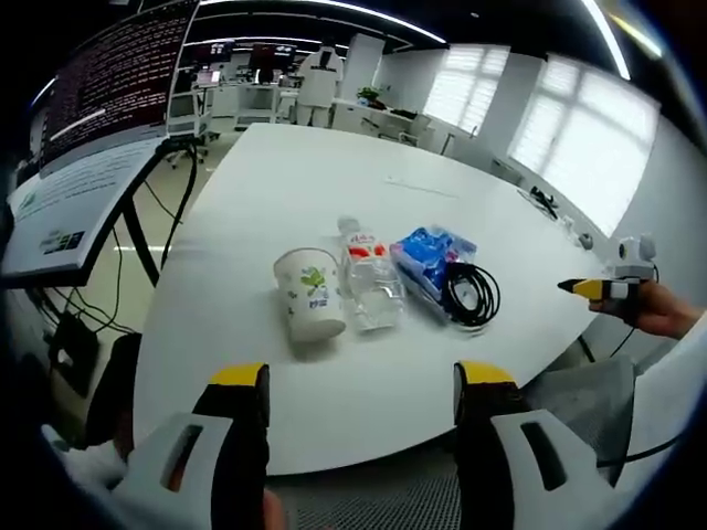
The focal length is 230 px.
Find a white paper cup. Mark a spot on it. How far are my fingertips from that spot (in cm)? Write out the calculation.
Where the fingertips would meet: at (356, 354), depth ≈ 12.4 cm
White paper cup: at (305, 271), depth ≈ 22.0 cm
Forward = object depth − fingertip depth = 22.0 − 12.4 = 9.6 cm
Right of the fingertips ≈ -5.1 cm
Down from the fingertips ≈ -4.4 cm
Distance = √(forward² + right² + down²) = √(9.6² + (-5.1)² + (-4.4)²) = 11.7 cm
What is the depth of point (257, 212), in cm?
37.3
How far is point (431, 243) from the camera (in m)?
0.393
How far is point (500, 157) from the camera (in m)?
2.553
